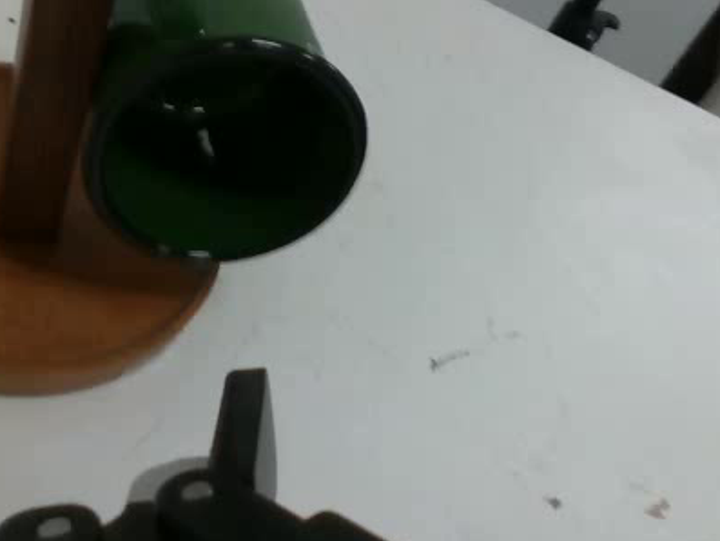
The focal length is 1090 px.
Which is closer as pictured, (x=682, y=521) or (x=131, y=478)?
(x=131, y=478)

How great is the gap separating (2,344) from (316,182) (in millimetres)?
119

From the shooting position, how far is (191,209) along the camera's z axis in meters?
0.374

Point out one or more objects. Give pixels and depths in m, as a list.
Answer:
- green mug [225,151]: 0.401 m

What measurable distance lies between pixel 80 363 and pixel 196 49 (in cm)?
11.7

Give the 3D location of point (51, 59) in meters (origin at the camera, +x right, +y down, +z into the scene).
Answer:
(-0.094, -0.065, 0.333)

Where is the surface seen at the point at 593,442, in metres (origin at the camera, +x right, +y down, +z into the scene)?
(0.095, 0.070, 0.451)

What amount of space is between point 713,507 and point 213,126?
252 millimetres

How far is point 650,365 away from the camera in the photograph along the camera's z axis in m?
0.491

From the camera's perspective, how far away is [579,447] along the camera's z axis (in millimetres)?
447

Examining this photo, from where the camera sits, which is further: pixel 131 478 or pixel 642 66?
pixel 642 66

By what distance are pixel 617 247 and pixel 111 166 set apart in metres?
0.275

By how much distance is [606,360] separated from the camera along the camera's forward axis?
1.585 feet

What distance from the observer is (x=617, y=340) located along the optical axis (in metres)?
0.494

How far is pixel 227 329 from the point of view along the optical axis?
0.418 m

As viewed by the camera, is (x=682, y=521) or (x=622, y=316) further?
(x=622, y=316)

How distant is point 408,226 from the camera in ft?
1.610

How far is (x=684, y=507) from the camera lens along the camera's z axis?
44.8cm
